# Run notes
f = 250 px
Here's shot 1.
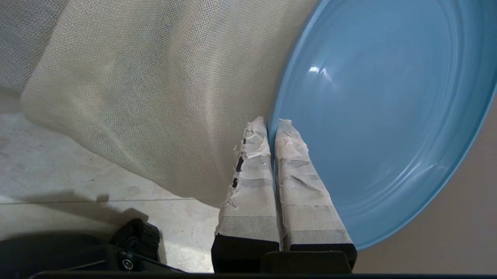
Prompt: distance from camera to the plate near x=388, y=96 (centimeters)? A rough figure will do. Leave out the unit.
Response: 19

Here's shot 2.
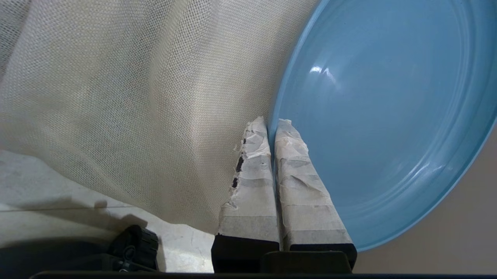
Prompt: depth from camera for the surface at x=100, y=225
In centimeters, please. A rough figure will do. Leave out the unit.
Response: 61

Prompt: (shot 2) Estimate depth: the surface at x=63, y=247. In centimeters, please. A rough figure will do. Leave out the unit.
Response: 54

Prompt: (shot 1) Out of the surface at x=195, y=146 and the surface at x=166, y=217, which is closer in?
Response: surface at x=195, y=146

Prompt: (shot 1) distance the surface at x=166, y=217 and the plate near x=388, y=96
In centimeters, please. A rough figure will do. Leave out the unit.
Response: 66

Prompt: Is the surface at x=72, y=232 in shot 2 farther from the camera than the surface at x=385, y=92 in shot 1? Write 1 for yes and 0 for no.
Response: 1

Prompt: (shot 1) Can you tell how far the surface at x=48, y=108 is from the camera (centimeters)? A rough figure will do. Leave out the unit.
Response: 12

